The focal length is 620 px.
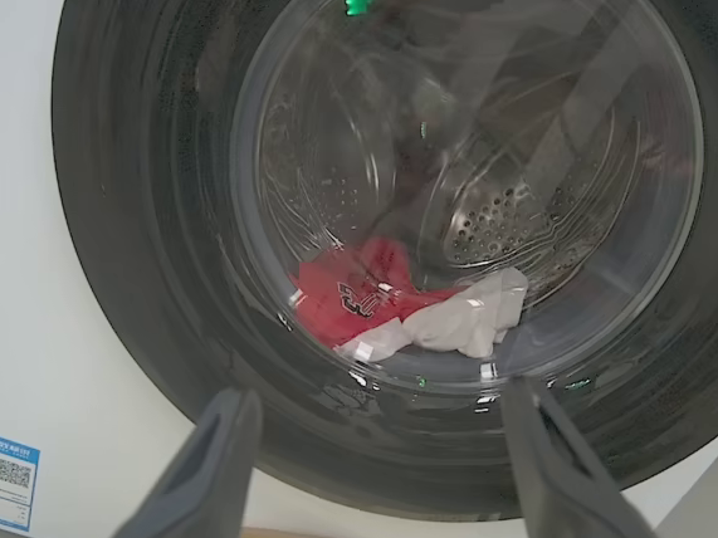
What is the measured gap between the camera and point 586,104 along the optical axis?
0.387m

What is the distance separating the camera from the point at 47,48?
1.146ft

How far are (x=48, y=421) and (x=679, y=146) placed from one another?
0.485m

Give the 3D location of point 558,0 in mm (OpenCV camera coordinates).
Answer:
(113, -153, 348)

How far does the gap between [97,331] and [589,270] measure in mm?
351

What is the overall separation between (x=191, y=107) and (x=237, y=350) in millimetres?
152

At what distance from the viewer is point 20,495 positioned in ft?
1.690

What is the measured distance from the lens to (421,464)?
16.39 inches

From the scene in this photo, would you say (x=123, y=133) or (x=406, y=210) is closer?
(x=123, y=133)

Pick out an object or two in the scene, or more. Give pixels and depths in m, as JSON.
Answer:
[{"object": "drum", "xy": [501, 215], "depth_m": 0.450}]

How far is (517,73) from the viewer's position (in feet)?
1.273

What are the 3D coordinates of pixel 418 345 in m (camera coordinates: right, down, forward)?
(0.044, 0.059, 0.472)

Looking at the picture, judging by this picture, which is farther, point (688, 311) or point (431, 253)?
point (431, 253)

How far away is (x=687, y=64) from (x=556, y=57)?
0.077 metres

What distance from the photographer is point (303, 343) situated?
0.425m

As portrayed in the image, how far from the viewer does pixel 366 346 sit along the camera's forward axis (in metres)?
0.447

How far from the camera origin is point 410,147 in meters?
0.424
